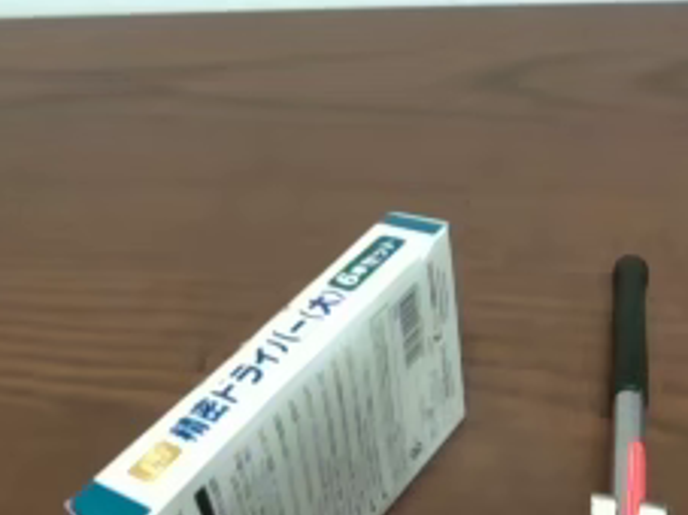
Q: distance between the spot at pixel (x=28, y=113) and the spot at pixel (x=253, y=7)? Report lengths in cm. Roughly is fine.
17
Please compare the spot at pixel (x=468, y=201) and the spot at pixel (x=431, y=419) and say which is nearer to the camera.
spot at pixel (x=431, y=419)
How far away does the spot at pixel (x=253, y=7) sit from the point where this was shot? Report lengths in cm. Roughly is fine.
63
Give me the depth of the spot at pixel (x=589, y=265). Report lengths in cm. Roughly is fine.
39
